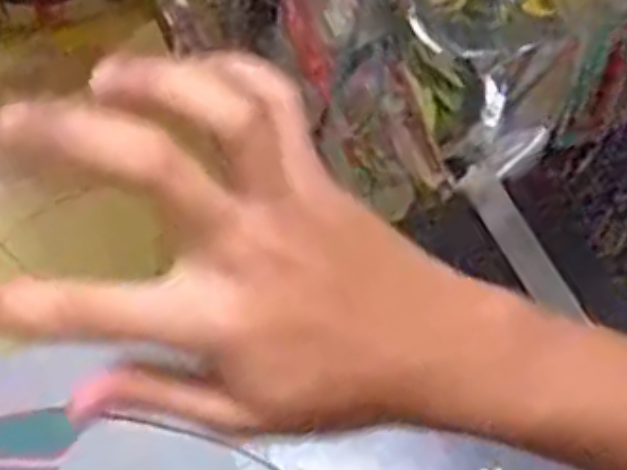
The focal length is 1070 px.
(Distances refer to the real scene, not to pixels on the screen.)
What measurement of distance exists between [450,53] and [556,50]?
0.275 feet

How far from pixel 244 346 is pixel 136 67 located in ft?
0.312

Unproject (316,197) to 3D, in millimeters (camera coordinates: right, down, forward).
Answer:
(1, -13, 361)

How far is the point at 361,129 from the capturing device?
3.268 feet

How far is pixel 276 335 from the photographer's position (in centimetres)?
33.9

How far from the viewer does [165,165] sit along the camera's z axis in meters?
0.327

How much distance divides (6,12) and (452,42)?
3.698 feet

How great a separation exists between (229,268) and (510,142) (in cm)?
61.5

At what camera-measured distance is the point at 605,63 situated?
86.2cm

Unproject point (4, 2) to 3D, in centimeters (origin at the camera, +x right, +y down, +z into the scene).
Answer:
(-50.1, -37.7, 172.1)

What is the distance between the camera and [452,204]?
93.4 cm

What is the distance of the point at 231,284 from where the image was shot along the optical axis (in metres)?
0.336

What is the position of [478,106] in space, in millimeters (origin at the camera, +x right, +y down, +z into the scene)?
(129, -100, 844)

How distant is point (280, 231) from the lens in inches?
13.55

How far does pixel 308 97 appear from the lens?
3.829 ft

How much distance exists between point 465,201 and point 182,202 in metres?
0.620

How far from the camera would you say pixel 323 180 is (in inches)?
14.57
